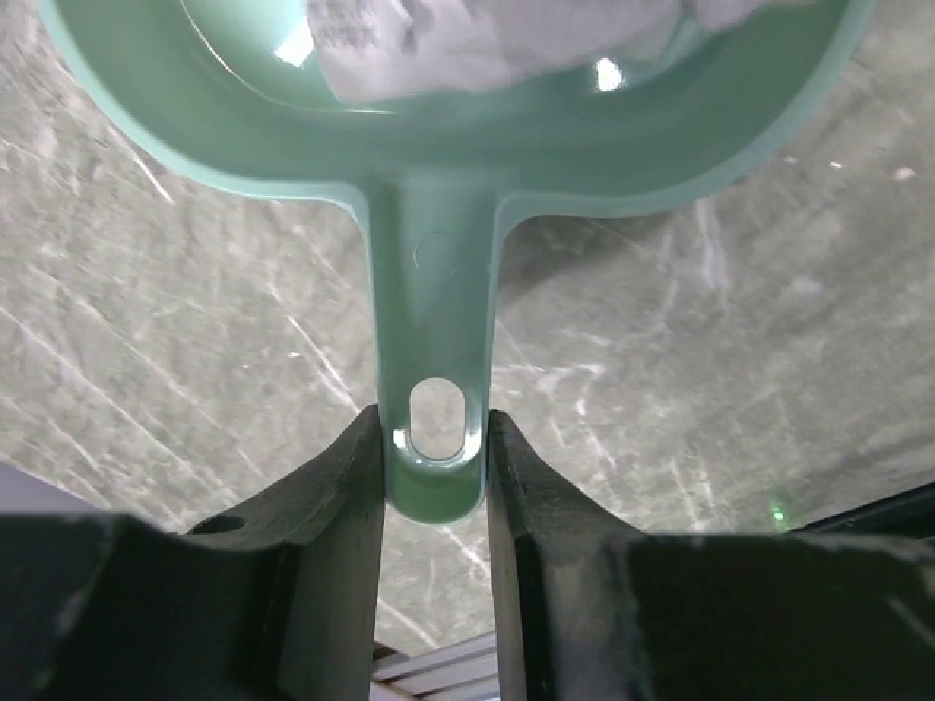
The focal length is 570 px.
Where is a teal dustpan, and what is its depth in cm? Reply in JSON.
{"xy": [212, 83], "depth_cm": 12.2}
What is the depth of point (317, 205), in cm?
16.2
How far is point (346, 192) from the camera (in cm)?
11.5
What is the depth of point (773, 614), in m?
0.03
